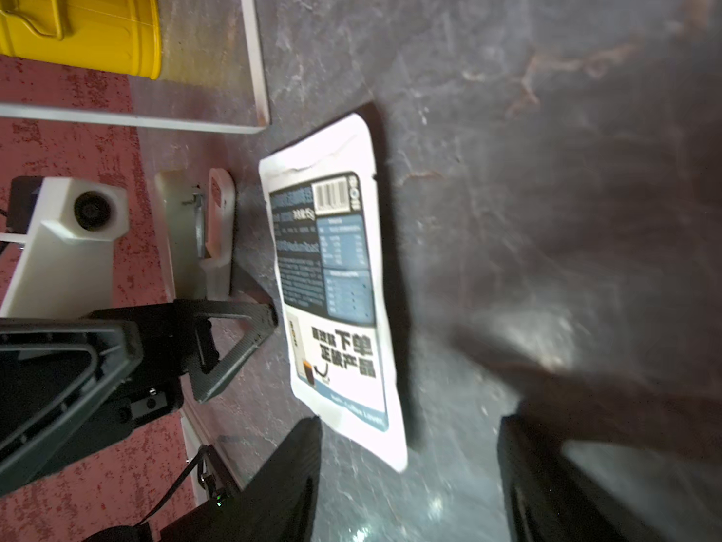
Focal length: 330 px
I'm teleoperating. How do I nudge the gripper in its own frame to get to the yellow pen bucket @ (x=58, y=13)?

Left by 27.0 cm, then up by 12.7 cm, then forward by 23.6 cm

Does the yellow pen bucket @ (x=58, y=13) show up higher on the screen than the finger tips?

Yes

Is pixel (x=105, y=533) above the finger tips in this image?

No

